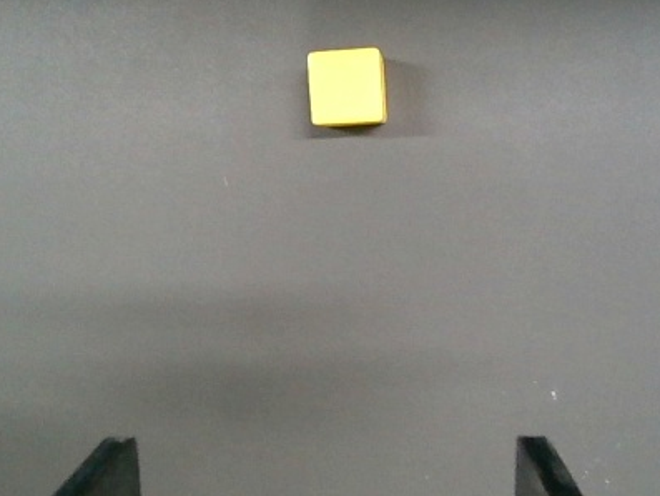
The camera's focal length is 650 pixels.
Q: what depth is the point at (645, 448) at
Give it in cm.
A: Estimated at 49.5 centimetres.
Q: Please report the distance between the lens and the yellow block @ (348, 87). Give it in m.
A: Roughly 0.442 metres.
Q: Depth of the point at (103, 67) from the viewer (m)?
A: Somewhere near 0.508 metres.
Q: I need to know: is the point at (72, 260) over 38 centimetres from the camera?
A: yep
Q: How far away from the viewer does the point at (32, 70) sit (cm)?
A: The point at (32, 70) sits about 51.6 centimetres away.
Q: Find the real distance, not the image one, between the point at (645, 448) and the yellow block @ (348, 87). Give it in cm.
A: It's about 36.0 centimetres.
